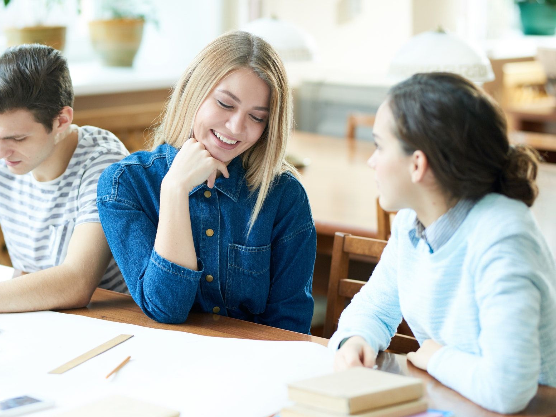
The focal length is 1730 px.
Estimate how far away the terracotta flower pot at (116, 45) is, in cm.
617.9
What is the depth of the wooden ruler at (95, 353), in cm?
320.4
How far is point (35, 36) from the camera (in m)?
5.52
